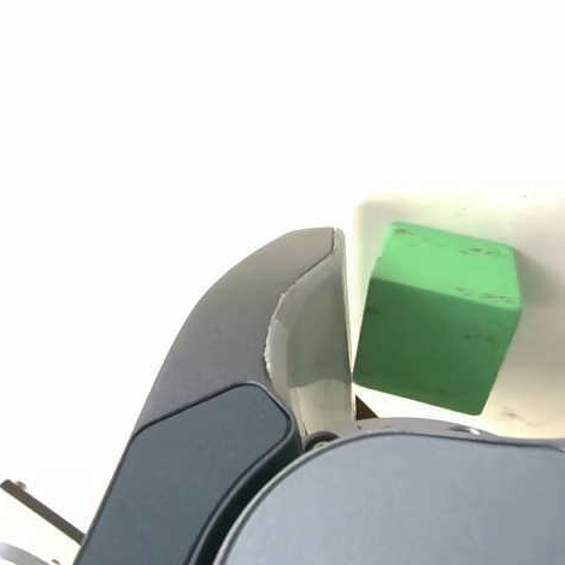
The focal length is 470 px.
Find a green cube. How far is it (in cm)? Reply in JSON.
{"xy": [443, 305], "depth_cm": 12.2}
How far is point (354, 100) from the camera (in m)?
0.142
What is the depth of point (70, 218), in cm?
19.3
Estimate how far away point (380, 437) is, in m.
0.060
